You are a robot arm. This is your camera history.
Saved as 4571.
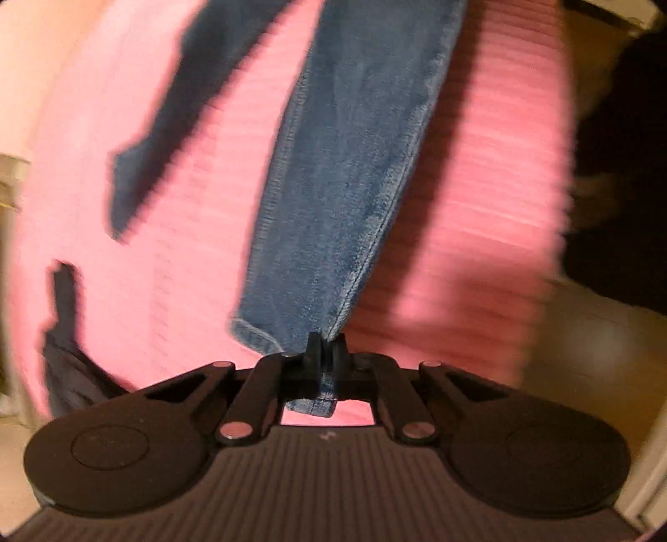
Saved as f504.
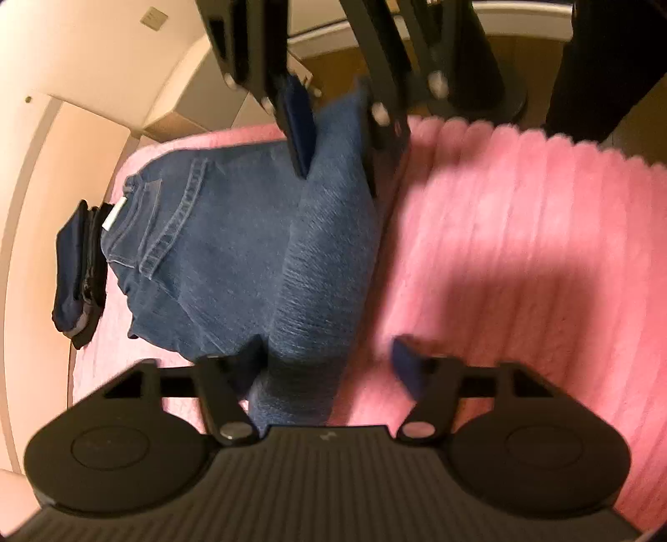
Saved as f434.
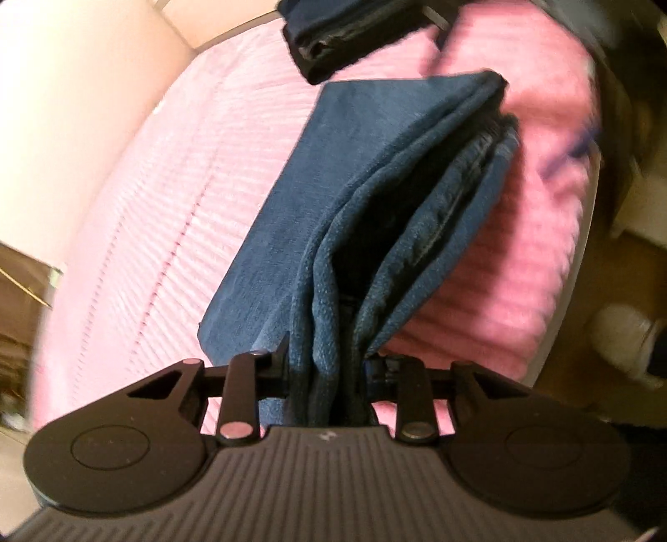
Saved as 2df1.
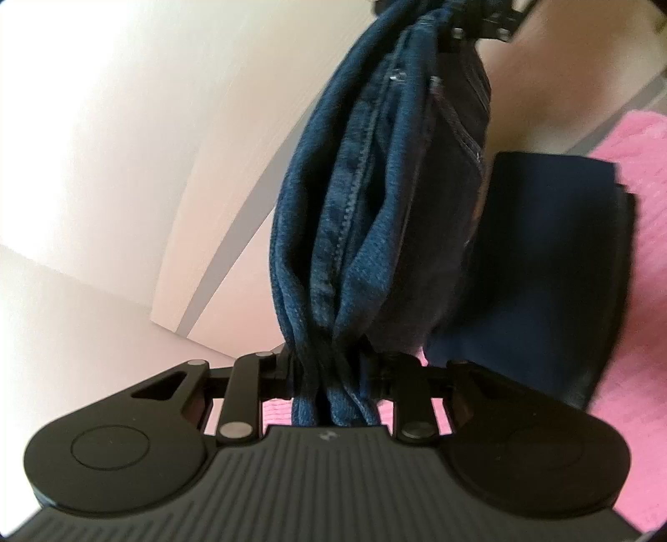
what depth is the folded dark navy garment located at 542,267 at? approx. 28.7cm
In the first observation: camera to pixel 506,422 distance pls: approx. 6.0cm
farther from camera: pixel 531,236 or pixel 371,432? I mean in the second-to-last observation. pixel 531,236
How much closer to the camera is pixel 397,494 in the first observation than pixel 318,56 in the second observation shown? 108.0cm
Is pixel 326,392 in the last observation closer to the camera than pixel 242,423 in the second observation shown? no
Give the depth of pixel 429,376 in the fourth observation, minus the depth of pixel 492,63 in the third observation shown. -17.8cm
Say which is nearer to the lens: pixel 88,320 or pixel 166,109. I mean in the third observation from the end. pixel 88,320
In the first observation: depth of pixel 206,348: approx. 32.0cm
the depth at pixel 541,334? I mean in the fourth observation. approx. 28.2cm
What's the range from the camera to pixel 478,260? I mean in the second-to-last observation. approx. 22.0cm
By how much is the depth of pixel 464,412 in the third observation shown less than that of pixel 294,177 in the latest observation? 2.2cm
